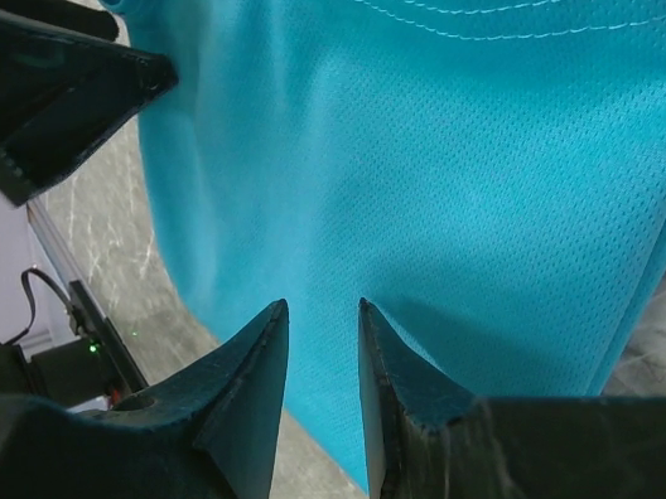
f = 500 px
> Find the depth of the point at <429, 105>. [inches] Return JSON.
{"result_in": 5.0}
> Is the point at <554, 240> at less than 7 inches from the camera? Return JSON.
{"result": true}
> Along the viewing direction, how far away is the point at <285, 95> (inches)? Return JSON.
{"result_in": 6.6}
